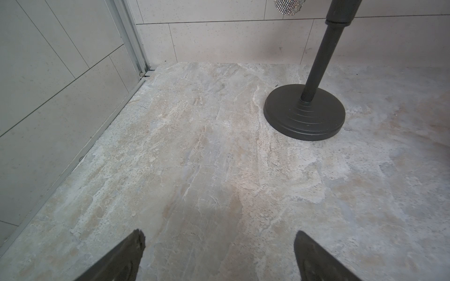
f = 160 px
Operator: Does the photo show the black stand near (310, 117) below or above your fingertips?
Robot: Above
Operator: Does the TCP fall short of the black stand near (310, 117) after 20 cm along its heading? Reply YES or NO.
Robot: NO
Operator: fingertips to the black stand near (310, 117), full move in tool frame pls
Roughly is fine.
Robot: Right by 13 cm, then up by 2 cm, then forward by 15 cm
